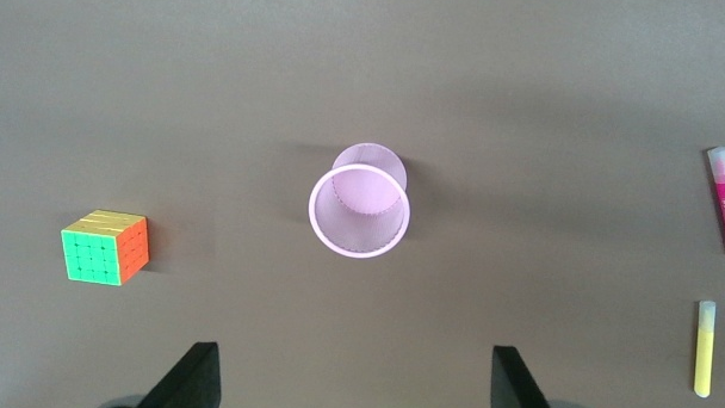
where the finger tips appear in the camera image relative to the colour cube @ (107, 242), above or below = below
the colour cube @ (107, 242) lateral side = left
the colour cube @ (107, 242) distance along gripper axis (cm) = 31.5
